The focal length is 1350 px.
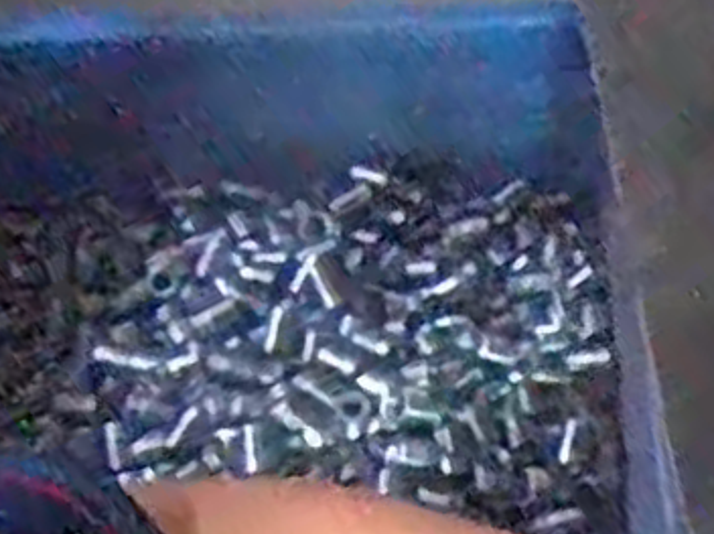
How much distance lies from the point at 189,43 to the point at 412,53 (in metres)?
0.111

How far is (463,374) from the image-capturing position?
651mm

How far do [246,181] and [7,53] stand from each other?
5.55 inches

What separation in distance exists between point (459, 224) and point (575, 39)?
11.6 centimetres

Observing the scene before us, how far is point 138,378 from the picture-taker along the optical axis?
667 mm

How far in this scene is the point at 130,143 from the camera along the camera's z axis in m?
0.719

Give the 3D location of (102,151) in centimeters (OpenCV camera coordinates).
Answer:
(-12.9, -5.8, 71.9)

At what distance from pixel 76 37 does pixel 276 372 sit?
0.186 metres

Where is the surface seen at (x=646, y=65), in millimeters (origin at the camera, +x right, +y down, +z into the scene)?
(157, -110, 735)

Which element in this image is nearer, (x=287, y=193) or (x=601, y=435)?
(x=601, y=435)

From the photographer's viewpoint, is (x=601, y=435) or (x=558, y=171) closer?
(x=601, y=435)

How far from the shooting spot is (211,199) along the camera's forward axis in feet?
2.463

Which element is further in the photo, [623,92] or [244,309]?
[623,92]

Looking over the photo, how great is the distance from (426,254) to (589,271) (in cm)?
9.0

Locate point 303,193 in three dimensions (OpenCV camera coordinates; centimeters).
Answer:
(-2.8, -3.9, 74.3)

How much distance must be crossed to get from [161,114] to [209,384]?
150 mm

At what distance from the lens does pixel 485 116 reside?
73.7 cm

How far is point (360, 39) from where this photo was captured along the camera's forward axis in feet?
2.258

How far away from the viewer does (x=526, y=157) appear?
0.750 meters

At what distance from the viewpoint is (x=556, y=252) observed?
737mm

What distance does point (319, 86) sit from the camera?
0.707 meters
